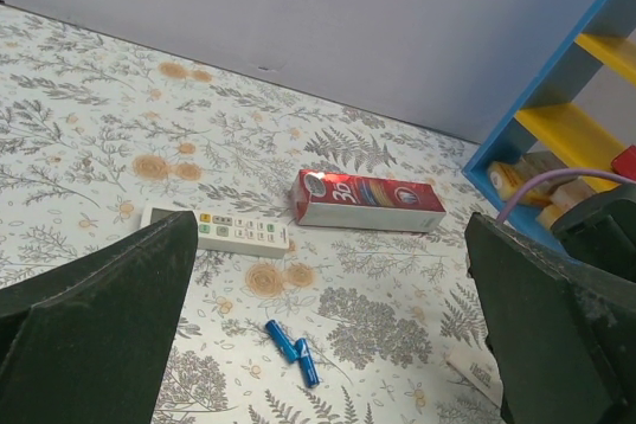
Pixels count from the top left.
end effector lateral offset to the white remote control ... 114 mm left
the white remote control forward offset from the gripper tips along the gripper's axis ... 167 mm
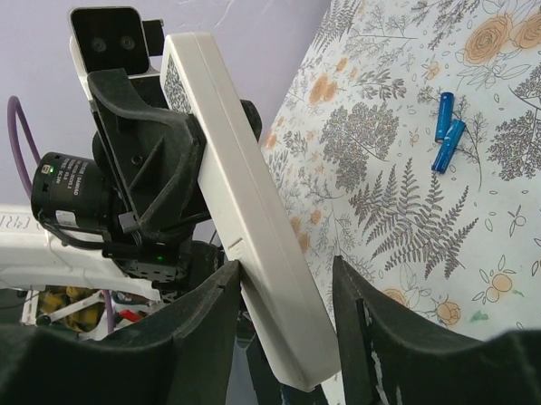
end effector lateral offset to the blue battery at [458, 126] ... 134 mm right
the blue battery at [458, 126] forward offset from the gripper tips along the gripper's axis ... 158 mm
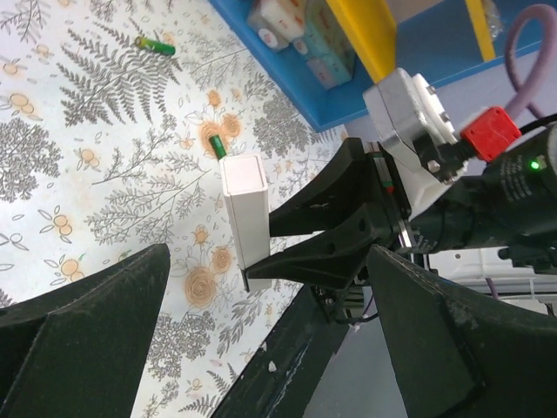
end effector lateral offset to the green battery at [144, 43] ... 130 mm left
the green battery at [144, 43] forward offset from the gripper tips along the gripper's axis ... 268 mm
